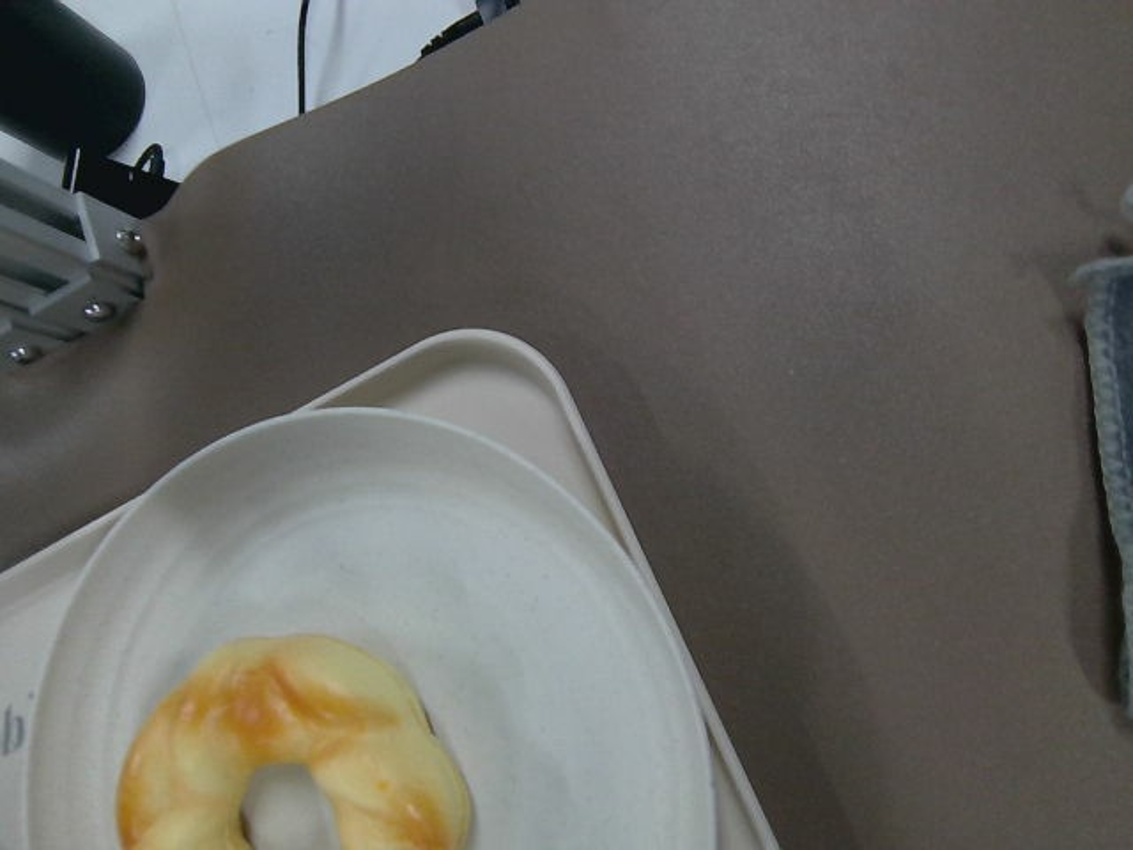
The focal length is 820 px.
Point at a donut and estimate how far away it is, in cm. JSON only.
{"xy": [292, 753], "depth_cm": 20.5}
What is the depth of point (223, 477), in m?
0.233
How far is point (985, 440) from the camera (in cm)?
21.0
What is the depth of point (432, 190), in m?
0.265
